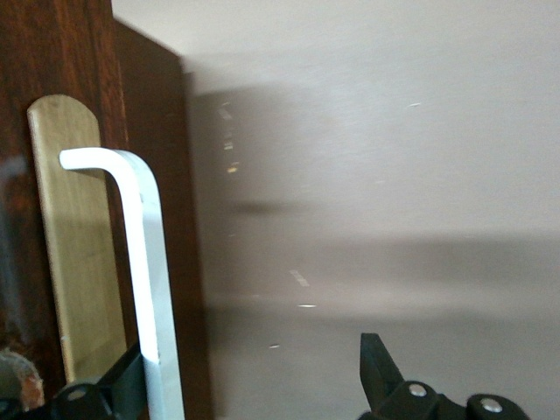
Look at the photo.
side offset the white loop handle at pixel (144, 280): Left: 3.9 centimetres.
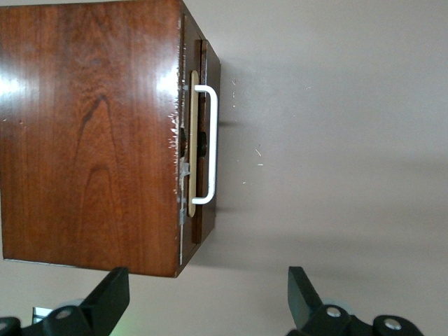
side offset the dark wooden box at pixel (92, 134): Left: 16.2 centimetres.
